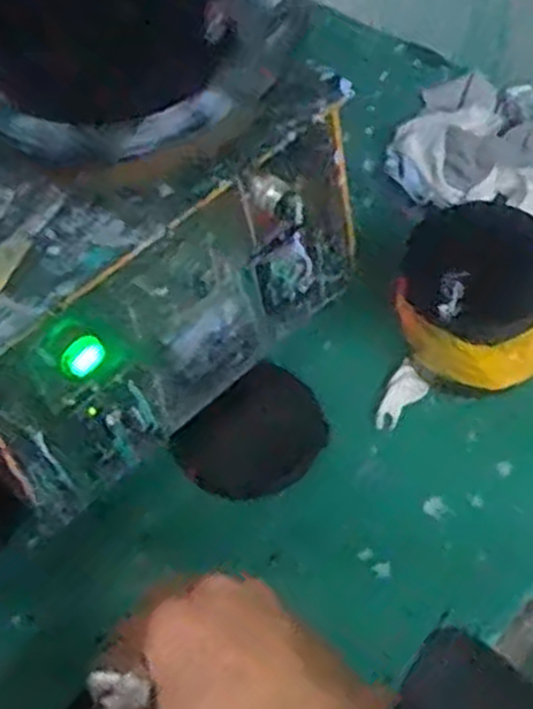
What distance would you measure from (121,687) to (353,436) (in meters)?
0.378

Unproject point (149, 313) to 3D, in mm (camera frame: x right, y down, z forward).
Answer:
(-78, -28, 589)

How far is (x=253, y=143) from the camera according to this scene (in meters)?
0.587

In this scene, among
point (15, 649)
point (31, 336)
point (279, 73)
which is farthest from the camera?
point (15, 649)

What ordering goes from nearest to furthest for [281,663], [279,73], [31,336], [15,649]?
[281,663], [31,336], [279,73], [15,649]

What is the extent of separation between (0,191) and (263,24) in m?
0.202

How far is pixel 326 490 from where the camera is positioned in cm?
68.1

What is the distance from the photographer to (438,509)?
26.28 inches

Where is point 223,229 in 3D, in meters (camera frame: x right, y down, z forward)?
(-0.029, -0.086, 0.602)

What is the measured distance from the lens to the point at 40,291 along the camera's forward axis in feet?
1.734

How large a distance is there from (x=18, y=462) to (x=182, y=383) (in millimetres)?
133

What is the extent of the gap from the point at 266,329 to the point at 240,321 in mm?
51

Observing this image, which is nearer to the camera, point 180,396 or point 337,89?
point 337,89

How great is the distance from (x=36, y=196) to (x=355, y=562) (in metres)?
0.340

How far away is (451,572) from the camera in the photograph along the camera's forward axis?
630mm

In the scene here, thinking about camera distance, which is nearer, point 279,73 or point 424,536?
point 279,73

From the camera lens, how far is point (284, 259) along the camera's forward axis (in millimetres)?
671

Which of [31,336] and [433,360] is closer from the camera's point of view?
[31,336]

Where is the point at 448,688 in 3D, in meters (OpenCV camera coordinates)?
(0.060, 0.110, 0.291)

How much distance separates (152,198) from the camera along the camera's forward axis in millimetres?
563

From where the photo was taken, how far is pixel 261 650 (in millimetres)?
340

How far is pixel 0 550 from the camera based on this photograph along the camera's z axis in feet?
2.252

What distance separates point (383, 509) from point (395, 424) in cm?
7.4
